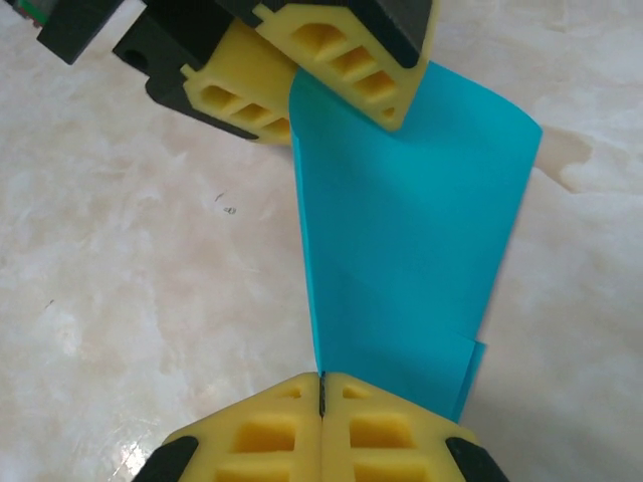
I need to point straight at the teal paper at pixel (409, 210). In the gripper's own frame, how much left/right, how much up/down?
right: 3.0 cm, up: 2.4 cm
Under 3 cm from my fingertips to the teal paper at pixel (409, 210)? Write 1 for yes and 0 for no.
0
